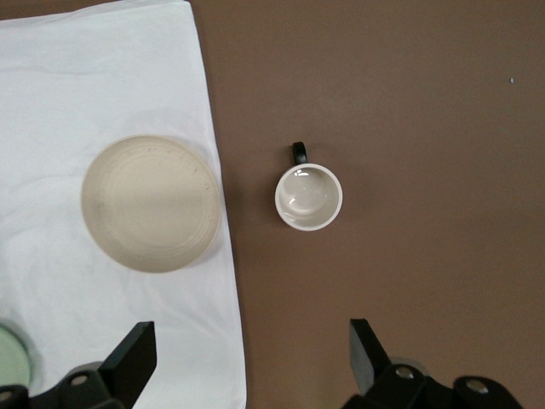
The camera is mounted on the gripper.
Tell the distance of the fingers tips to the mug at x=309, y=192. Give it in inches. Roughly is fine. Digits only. 16
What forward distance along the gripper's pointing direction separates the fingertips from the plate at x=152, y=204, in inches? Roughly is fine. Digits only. 15
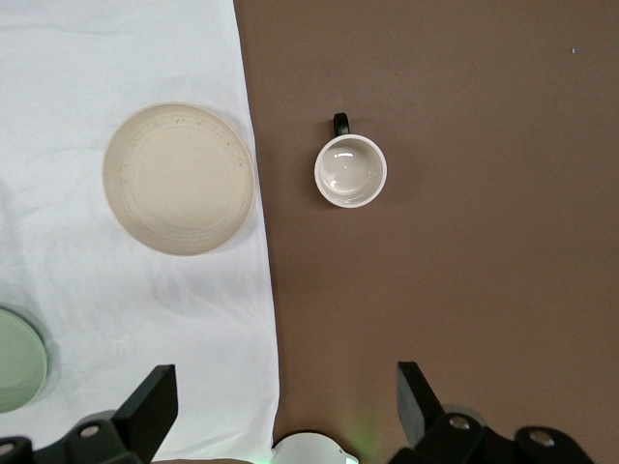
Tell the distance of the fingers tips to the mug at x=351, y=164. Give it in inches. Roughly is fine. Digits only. 17
